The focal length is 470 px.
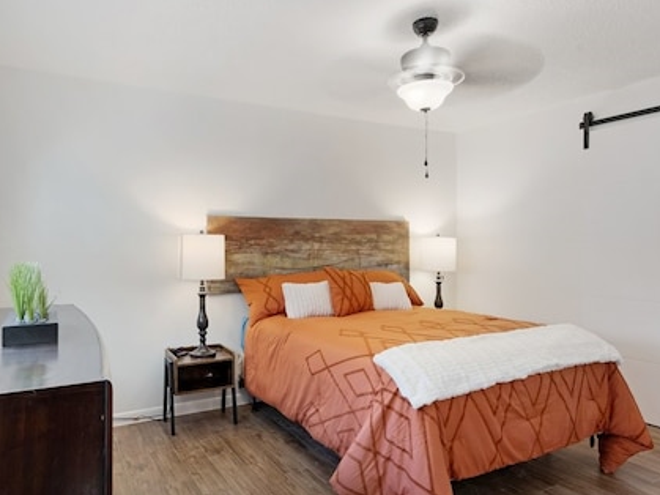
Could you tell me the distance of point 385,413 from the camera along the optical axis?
83.2 inches

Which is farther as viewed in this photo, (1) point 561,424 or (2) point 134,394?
(2) point 134,394

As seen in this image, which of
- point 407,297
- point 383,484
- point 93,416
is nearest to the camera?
point 93,416

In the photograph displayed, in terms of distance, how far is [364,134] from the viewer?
4.39 meters

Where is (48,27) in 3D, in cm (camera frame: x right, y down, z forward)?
(-151, -117, 238)

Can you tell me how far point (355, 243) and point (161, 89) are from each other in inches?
80.6

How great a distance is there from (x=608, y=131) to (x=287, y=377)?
3000 millimetres

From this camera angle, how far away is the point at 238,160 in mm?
3710

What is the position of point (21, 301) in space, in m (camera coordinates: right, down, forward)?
(-1.10, 0.19, 1.58)

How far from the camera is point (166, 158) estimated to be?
11.1 feet

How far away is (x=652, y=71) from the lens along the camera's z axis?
131 inches

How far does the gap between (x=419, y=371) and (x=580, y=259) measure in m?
2.45

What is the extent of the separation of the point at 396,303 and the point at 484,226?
4.72ft

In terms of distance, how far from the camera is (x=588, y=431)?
2622mm

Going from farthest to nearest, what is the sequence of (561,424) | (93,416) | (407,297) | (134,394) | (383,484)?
(407,297) > (134,394) > (561,424) > (383,484) > (93,416)

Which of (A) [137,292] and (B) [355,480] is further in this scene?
(A) [137,292]

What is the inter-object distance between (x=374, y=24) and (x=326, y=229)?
195 centimetres

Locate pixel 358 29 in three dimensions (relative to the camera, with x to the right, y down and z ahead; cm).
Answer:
(14, -115, 251)

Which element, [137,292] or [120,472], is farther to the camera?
[137,292]

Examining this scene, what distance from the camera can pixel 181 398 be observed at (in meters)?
3.46

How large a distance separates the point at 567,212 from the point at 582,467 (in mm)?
2000

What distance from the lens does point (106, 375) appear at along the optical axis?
1.16m

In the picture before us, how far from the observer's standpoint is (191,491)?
2.39 meters
